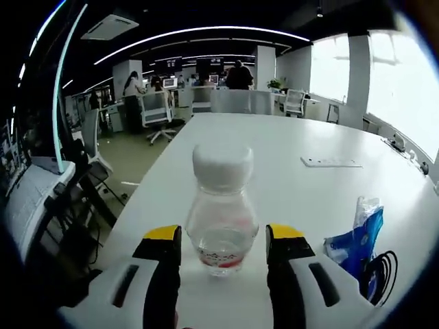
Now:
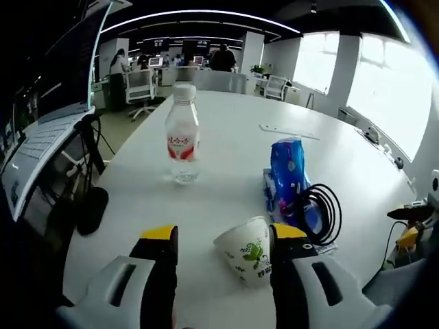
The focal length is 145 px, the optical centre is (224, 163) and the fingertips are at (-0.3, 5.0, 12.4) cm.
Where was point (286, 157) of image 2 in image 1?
[361, 234]
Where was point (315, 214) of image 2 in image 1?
[374, 281]
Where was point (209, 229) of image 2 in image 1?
out of view
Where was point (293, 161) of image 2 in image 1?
[368, 234]
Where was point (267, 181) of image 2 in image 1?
[329, 251]
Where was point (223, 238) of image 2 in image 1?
out of view
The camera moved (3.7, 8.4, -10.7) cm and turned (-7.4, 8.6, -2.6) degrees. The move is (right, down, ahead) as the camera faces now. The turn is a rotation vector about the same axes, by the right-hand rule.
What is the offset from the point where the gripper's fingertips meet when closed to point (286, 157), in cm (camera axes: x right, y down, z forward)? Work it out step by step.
In image 1: (361, 234)
Lens distortion: too large to triangulate
Estimated depth ≈ 23.9 cm
Right of the camera ≈ 11.0 cm
Down from the camera ≈ -0.9 cm
From the fingertips = (right, down, depth) − fingertips = (11.0, -0.9, 23.9) − (-0.3, 5.0, 12.4) = (11.3, -5.9, 11.5) cm
Would the fingertips close on that exact spot? no
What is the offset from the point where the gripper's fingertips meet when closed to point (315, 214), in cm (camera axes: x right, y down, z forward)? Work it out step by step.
In image 1: (374, 281)
Lens distortion: too large to triangulate
Estimated depth ≈ 21.7 cm
Right of the camera ≈ 16.8 cm
Down from the camera ≈ 9.6 cm
From the fingertips = (right, down, depth) − fingertips = (16.8, 9.6, 21.7) − (-0.3, 5.0, 12.4) = (17.1, 4.6, 9.3) cm
Would the fingertips close on that exact spot? no
